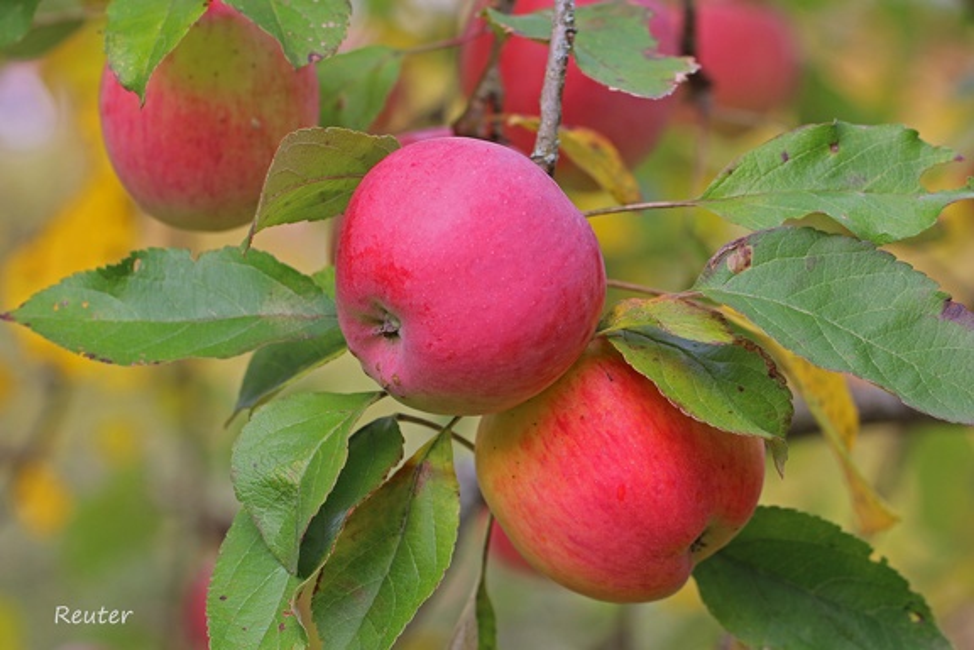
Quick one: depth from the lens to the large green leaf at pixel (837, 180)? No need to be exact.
It's 45 cm away.
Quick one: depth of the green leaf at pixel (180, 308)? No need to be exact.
It's 48 cm away.
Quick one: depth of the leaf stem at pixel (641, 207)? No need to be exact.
It's 47 cm away.
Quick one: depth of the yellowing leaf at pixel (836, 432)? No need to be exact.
It's 52 cm away.
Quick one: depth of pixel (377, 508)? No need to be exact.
It's 46 cm away.
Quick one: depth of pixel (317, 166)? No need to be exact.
It's 44 cm away.
